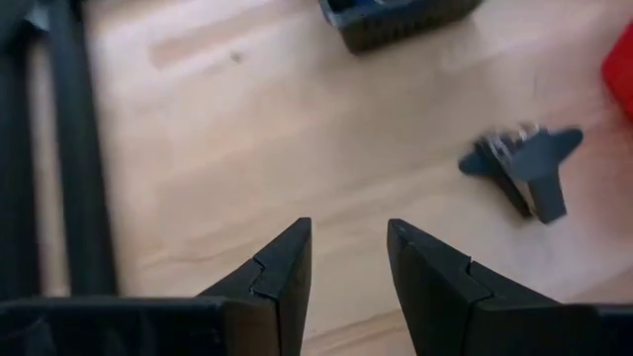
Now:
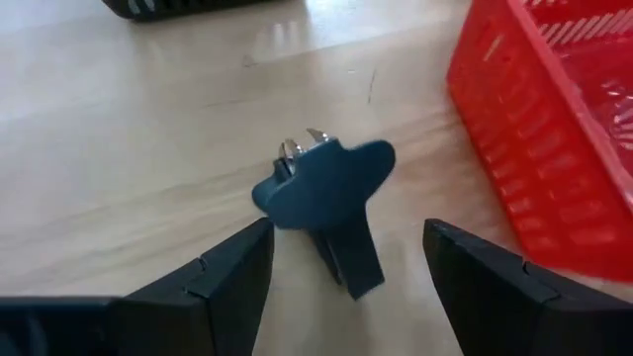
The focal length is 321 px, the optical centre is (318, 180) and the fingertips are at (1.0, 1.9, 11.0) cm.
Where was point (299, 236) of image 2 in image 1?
[485, 184]
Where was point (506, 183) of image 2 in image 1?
out of view
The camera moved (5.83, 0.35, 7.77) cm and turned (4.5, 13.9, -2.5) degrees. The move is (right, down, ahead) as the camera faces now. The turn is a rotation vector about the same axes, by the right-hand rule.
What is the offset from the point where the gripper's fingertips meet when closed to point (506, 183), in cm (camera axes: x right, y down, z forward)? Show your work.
In image 1: out of view, so can't triangulate
Estimated depth ≈ 12.0 cm
Right of the camera = (x − centre x) × depth ÷ focal length = (506 − 318) × 12.0 ÷ 321 = 7.0 cm
Down from the camera = (y − centre y) × depth ÷ focal length = (183 − 180) × 12.0 ÷ 321 = 0.1 cm
From the fingertips = (right, down, depth) − fingertips = (7.0, 0.1, 12.0) − (1.0, 1.9, 11.0) = (6.0, -1.8, 1.0) cm
Between the fingers? no
